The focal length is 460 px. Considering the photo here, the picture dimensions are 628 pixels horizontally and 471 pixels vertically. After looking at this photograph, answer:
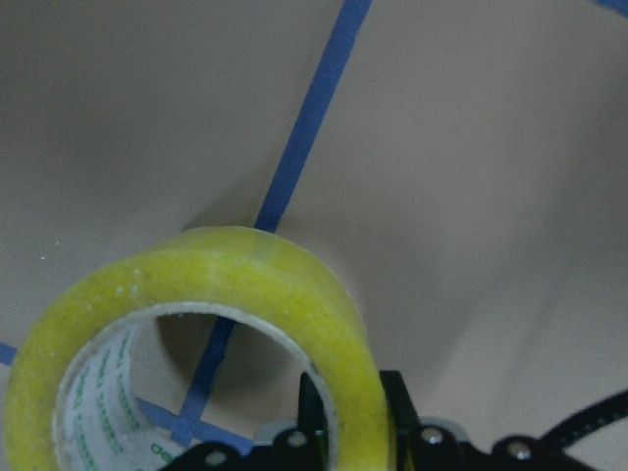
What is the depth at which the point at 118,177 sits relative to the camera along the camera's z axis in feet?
0.631

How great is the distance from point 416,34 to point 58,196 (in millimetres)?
163

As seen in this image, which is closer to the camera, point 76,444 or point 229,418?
point 76,444

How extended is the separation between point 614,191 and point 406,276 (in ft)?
0.299

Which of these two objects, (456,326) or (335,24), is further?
(456,326)

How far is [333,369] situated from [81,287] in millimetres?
68

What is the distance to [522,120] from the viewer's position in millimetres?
182

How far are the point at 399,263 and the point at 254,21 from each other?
0.115m

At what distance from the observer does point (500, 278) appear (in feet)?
0.637

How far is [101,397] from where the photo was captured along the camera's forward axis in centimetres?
15.2

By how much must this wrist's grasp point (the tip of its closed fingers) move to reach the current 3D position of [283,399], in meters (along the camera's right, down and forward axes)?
(-0.027, 0.017, 0.048)

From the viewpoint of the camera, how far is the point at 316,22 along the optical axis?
0.179 metres

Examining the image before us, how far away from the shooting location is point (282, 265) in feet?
0.422

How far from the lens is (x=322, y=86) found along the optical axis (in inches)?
7.19

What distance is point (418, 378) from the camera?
0.204 m

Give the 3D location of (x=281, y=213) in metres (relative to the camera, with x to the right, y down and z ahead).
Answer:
(-0.014, -0.010, 0.193)

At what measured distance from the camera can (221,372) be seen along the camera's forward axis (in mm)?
206

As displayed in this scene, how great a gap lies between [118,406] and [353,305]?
9.7 centimetres

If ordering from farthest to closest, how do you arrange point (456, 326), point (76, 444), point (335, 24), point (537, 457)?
point (456, 326)
point (335, 24)
point (76, 444)
point (537, 457)

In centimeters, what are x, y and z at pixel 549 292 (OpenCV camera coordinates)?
(10.0, 2.4, 19.5)

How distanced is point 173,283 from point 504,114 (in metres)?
0.144

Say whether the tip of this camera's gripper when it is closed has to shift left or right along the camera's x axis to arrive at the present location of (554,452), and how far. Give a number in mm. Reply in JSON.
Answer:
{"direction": "right", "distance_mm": 43}

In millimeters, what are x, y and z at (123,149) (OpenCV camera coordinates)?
(-80, -37, 190)

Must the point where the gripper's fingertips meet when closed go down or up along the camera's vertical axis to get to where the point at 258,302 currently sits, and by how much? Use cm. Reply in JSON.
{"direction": "up", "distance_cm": 4.1}

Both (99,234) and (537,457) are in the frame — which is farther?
(99,234)

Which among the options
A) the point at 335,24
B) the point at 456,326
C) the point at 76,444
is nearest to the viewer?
the point at 76,444

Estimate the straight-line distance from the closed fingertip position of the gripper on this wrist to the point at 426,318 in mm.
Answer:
57
